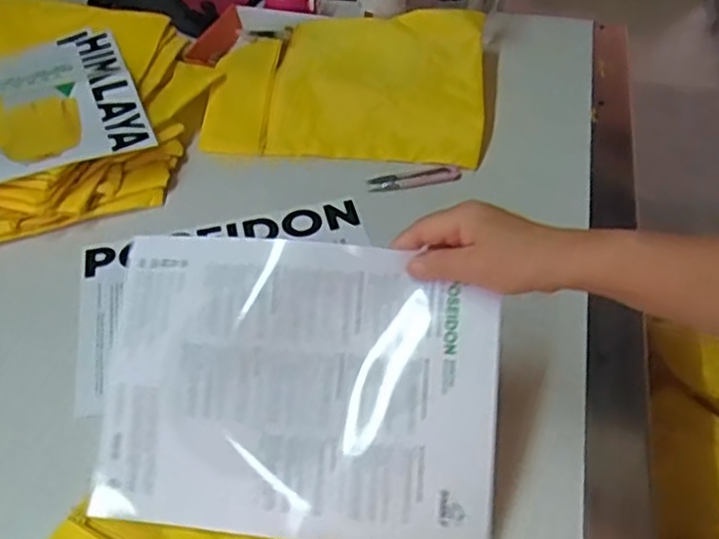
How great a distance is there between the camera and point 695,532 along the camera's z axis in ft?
3.095

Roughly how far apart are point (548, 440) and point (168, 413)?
292mm

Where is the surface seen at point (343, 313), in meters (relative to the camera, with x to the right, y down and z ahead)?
(-0.011, 0.032, 0.490)

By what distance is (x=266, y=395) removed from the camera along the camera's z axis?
48.9cm

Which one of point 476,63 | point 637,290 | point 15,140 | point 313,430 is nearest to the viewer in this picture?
point 637,290

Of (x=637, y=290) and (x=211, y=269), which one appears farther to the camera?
(x=211, y=269)

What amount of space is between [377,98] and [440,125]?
0.084m

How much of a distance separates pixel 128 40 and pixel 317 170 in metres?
0.332

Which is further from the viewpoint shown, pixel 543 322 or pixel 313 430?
pixel 543 322

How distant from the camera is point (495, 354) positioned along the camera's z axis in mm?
471

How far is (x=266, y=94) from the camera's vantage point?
2.718ft

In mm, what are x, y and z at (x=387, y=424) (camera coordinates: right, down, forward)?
(19, 106, 469)

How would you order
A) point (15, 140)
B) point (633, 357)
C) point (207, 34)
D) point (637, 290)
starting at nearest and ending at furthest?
point (637, 290), point (633, 357), point (15, 140), point (207, 34)

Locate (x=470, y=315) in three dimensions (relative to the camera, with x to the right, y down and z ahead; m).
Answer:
(0.077, 0.032, 0.475)

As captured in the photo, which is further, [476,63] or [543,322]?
[476,63]

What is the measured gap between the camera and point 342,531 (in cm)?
46.9

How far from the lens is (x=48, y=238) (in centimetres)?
71.6

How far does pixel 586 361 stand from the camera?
0.586 m

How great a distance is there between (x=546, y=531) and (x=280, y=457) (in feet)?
0.640

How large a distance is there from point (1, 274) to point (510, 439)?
1.674 ft

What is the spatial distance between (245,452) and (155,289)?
0.137m

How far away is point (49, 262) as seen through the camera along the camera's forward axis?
0.694 meters

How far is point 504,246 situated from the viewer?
1.483 ft
